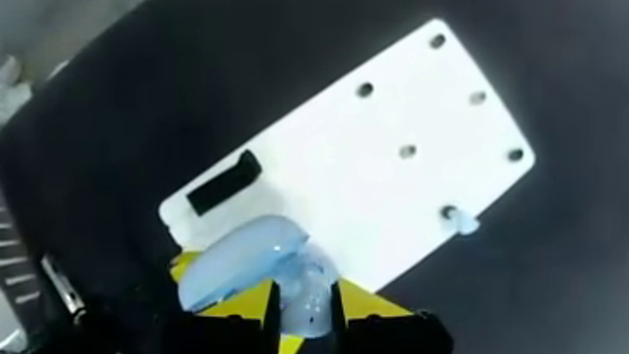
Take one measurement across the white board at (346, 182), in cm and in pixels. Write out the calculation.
Physical size: about 15.9 cm
Endpoints: (296, 107), (405, 270)
Apparent size = sqrt((405 - 296)^2 + (270 - 107)^2) = 196 px
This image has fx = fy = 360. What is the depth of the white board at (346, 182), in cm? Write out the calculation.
Distance from the camera = focal length * physical size / apparent size = 360 * 15.9 / 196 = 29.2 cm
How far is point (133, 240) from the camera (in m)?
0.282
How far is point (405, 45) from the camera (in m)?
0.293
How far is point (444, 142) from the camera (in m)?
0.286
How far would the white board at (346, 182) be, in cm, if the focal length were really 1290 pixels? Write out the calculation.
Distance from the camera = focal length * physical size / apparent size = 1290 * 15.9 / 196 = 104.6 cm
